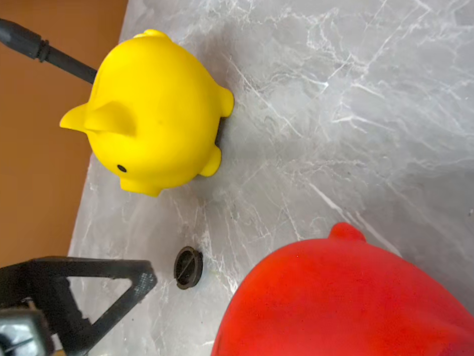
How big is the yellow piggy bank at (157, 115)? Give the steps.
Real size: about 10.5 cm
Edge pixels: (108, 168), (204, 68)
Size in the image = sqrt((204 - 108)^2 + (168 - 68)^2) = 139 px
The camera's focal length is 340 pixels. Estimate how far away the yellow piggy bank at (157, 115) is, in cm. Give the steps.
Depth = focal length * real size / size in the image = 340 * 10.5 / 139 = 25.7 cm
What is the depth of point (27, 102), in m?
0.497
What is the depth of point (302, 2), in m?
0.265
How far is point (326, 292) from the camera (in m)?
0.106
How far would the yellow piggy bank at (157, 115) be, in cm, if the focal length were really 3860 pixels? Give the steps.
Depth = focal length * real size / size in the image = 3860 * 10.5 / 139 = 291.6 cm
